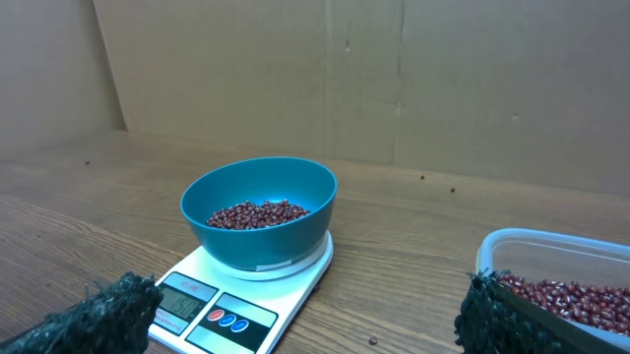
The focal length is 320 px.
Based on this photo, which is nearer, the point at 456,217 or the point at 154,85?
the point at 456,217

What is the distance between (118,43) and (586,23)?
3.288 feet

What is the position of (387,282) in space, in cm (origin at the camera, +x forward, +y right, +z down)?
(35.3, 8.3, 11.9)

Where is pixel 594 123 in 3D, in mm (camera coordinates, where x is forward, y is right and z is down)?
(479, 428, -79)

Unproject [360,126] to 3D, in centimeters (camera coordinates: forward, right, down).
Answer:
(64.5, 9.8, -9.9)

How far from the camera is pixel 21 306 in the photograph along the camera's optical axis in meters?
0.35

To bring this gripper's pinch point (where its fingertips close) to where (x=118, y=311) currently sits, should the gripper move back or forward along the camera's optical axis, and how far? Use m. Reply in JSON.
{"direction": "back", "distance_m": 0.018}

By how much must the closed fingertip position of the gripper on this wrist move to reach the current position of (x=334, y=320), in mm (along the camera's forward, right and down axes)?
(216, 22, 107)

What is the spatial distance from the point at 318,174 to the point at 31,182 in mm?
645

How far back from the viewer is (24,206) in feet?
1.84

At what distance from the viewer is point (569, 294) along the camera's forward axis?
0.28 m

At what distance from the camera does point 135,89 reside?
0.89 metres

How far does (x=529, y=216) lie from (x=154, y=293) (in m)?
0.51

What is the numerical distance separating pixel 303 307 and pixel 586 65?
519mm

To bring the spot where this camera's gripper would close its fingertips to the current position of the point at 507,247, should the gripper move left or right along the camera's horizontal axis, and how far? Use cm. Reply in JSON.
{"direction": "right", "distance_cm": 18.8}

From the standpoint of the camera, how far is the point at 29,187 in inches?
25.00

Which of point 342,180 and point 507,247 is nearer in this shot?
point 507,247

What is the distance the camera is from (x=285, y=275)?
335 mm

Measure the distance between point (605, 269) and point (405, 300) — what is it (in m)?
0.18

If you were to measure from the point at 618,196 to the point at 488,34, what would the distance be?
0.32 m

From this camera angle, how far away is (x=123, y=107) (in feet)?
3.11

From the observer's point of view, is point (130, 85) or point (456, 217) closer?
point (456, 217)

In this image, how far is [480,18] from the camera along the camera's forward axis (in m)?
0.49

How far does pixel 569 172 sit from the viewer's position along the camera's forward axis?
0.52 meters

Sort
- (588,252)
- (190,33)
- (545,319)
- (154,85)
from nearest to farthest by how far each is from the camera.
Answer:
(545,319)
(588,252)
(190,33)
(154,85)

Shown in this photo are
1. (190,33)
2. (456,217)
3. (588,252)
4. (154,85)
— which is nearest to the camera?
(588,252)

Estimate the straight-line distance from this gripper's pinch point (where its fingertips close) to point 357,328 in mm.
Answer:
238
